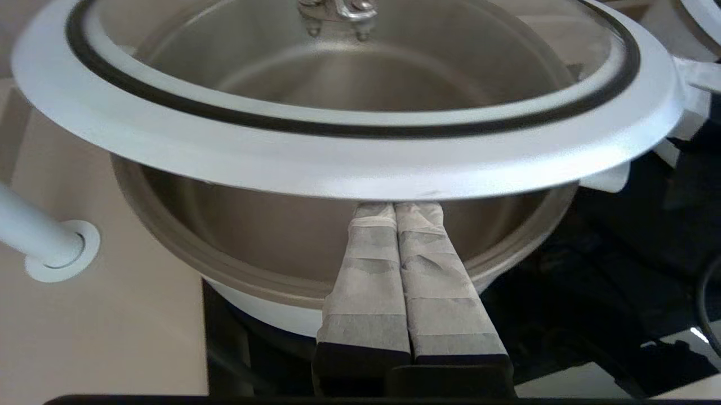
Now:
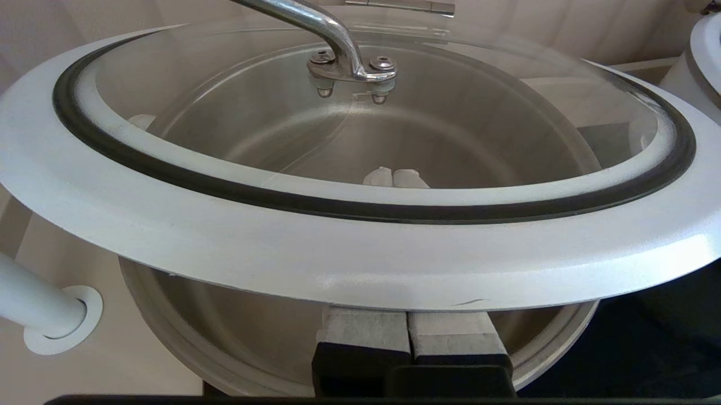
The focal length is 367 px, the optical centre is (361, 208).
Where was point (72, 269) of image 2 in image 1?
[67, 205]
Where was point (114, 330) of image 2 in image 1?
[112, 261]
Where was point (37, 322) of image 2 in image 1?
[37, 251]
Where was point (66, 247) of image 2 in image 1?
[59, 185]
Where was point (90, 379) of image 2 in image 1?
[93, 305]
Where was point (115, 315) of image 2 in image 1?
[113, 248]
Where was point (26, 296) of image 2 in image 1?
[26, 224]
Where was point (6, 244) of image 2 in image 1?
out of view
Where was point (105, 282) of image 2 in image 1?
[100, 218]
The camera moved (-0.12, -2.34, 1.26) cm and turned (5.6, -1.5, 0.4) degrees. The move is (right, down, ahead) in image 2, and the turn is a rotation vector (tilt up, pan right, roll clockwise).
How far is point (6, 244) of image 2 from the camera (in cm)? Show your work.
Same point in image 1: out of view, so can't triangulate
Depth ≈ 33.7 cm
